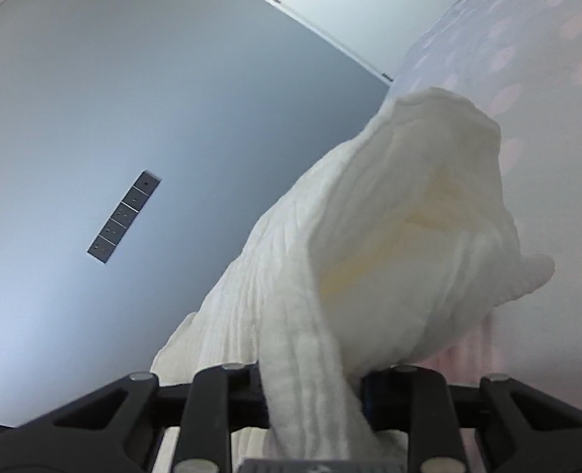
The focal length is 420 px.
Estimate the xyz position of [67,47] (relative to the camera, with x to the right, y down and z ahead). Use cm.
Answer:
(-111.0, -91.9, 168.1)

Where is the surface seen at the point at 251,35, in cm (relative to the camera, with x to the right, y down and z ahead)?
(-23.3, -109.1, 208.2)

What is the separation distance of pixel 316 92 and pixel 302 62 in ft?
0.676

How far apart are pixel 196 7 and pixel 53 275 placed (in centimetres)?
155.4

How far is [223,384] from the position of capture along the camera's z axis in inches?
3.37

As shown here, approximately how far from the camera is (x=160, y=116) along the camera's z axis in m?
1.781

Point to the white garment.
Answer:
[418, 230]

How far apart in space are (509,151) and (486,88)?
0.225m

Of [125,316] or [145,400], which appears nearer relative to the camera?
[145,400]

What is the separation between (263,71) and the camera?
2.043m

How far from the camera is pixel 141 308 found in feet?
5.125

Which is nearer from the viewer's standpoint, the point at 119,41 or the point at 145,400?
the point at 145,400

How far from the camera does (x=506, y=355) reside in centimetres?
32.7

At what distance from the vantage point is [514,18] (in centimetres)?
68.7

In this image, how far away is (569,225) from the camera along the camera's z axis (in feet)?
1.093

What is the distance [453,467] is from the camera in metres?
0.054

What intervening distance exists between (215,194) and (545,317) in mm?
1594

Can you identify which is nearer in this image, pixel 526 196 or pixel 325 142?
pixel 526 196
